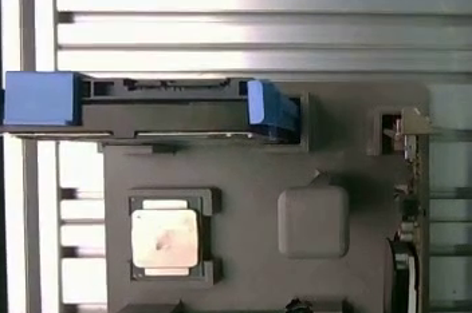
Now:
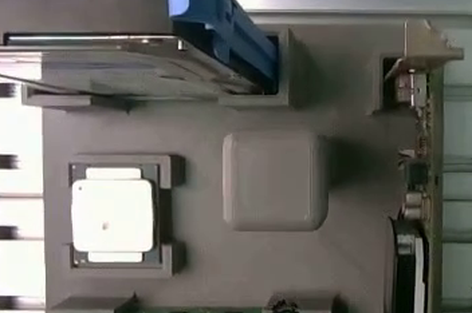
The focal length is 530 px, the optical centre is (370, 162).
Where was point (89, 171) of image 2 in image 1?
[145, 203]
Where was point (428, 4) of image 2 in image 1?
[417, 64]
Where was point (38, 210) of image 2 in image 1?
[100, 233]
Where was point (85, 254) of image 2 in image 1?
[142, 269]
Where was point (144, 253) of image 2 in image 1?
[190, 268]
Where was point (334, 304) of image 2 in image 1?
[343, 306]
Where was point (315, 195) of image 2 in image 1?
[342, 235]
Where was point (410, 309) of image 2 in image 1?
[405, 310]
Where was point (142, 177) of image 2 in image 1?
[188, 207]
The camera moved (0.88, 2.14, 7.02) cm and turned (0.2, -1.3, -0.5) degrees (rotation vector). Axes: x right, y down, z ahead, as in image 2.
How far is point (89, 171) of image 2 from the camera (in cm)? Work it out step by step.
In image 1: (145, 203)
Lens distortion: small
Corrected for the turn = (145, 203) rotated by (-0.2, 1.3, 0.5) degrees = (159, 203)
Shift in x = 159 − 89 = 70 px
Pixels from centre = 159 − 370 = -211 px
Depth = (focal length × move right − pixels from centre × move ahead) / shift = (530 × 0.88 − (-211) × 7.02) / 70 = (466.4 − (-1481.22)) / 70 = 1947.62 / 70 = 27.8 cm
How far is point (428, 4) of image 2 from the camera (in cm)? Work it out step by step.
In image 1: (417, 64)
Lens distortion: small
Corrected for the turn = (417, 64) rotated by (-0.2, 1.3, 0.5) degrees = (430, 66)
Shift in y = 66 − 4 = 62 px
Pixels from centre = 66 − 162 = -96 px
Depth = (focal length × move down − pixels from centre × move ahead) / shift = (530 × 2.14 − (-96) × 7.02) / 62 = (1134.2 − (-673.92)) / 62 = 1808.12 / 62 = 29.2 cm
